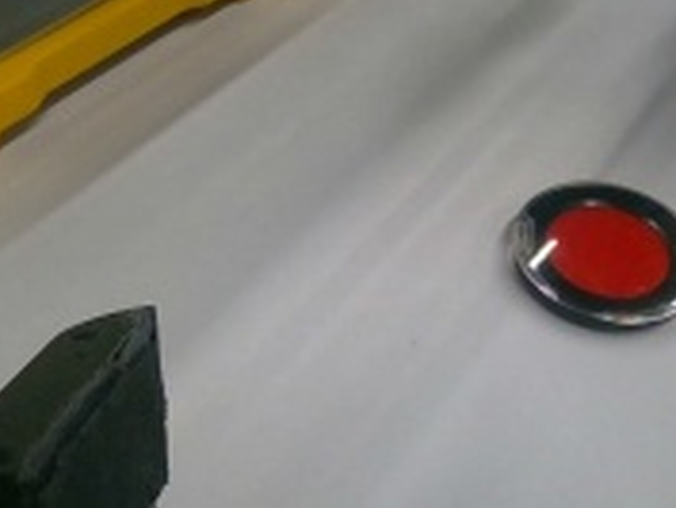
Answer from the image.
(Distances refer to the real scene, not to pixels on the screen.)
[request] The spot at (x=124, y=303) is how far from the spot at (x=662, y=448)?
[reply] I'd say 167 mm.
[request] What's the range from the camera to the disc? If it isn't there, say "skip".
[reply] Looks like 268 mm.
